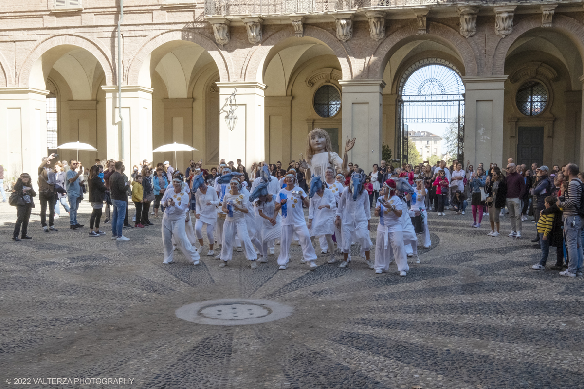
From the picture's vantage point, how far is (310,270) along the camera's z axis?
8.74m

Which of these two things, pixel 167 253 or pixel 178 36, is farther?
pixel 178 36

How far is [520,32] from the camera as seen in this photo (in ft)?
63.3

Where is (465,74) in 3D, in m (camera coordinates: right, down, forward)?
(6.24, -4.30, 19.75)

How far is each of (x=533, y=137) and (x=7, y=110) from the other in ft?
76.4

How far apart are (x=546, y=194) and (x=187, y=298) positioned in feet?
25.4

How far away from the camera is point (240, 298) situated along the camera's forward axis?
6.93m

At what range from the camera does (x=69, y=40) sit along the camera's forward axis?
861 inches

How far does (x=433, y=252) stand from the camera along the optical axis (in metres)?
10.3

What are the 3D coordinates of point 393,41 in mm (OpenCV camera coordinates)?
(3707, -5610, 20109)

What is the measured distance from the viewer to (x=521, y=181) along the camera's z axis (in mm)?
12047

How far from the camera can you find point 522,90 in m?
26.5

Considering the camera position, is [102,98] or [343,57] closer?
[343,57]

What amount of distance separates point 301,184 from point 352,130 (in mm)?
3074

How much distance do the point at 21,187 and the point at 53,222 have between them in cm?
201

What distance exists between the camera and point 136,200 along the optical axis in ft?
44.8

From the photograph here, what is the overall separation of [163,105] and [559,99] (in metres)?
19.6

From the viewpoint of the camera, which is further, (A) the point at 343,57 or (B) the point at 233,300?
(A) the point at 343,57

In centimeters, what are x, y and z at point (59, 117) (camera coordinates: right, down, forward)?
(-1242, -410, 2942)

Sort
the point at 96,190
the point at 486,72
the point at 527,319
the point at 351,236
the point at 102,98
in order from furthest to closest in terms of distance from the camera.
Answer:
the point at 102,98, the point at 486,72, the point at 96,190, the point at 351,236, the point at 527,319

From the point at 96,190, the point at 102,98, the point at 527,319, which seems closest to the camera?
the point at 527,319

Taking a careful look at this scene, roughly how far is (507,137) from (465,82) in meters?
7.74

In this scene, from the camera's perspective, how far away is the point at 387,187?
846 centimetres
